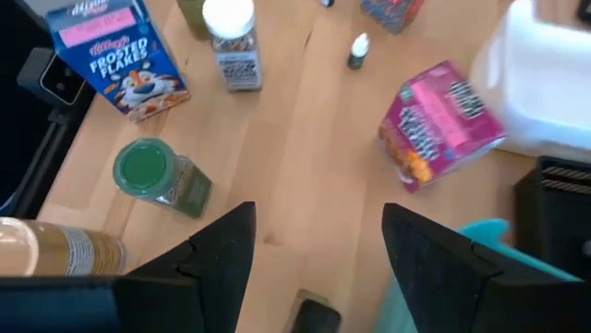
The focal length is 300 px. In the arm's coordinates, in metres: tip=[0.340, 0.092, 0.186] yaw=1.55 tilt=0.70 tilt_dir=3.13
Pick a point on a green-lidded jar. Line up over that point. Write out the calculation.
Green-lidded jar: at (158, 176)
Spot straight below the gripper: (305, 250)
Gap right in the image ~ -0.107 m
Gap up in the image ~ 0.044 m
Image right, in the arm's axes = (cos(yaw), sin(yaw)) = (cos(1.55), sin(1.55)) = (0.021, 1.000)
Image up, in the arm's axes = (-sin(yaw), cos(yaw)) = (-1.000, 0.021)
Move = gap right * image right + gap up * image up = -0.107 * (0.021, 1.000) + 0.044 * (-1.000, 0.021) = (-0.046, -0.106) m
New position = tip + move = (0.340, 0.092) + (-0.046, -0.106) = (0.294, -0.014) m
Distance to move = sqrt((-0.046)**2 + (-0.106)**2) = 0.116 m
Lined up already (within 0.02 m)? 0.116 >= 0.02, so no
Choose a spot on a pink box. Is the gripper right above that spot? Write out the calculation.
Pink box: at (441, 125)
Spot straight below the gripper: (305, 250)
Gap right in the image ~ 0.093 m
Gap up in the image ~ 0.078 m
Image right, in the arm's axes = (cos(yaw), sin(yaw)) = (cos(1.55), sin(1.55)) = (0.021, 1.000)
Image up, in the arm's axes = (-sin(yaw), cos(yaw)) = (-1.000, 0.021)
Move = gap right * image right + gap up * image up = 0.093 * (0.021, 1.000) + 0.078 * (-1.000, 0.021) = (-0.076, 0.095) m
New position = tip + move = (0.340, 0.092) + (-0.076, 0.095) = (0.264, 0.187) m
Distance to move = sqrt((-0.076)**2 + 0.095**2) = 0.122 m
Lined up (within 0.02 m)? 0.122 >= 0.02, so no
